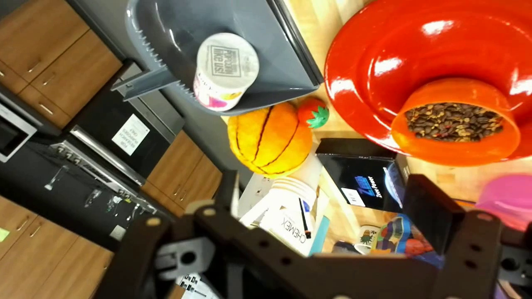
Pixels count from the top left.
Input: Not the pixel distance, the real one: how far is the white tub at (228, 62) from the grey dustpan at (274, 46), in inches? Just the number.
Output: 2.5
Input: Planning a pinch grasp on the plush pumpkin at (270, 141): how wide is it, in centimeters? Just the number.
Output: 12.4
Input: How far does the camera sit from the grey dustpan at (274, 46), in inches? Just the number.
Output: 15.6
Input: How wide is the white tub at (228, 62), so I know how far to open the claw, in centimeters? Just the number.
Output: 7.6
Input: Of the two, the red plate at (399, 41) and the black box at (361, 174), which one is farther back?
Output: black box
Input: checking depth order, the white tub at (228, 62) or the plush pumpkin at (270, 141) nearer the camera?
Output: white tub
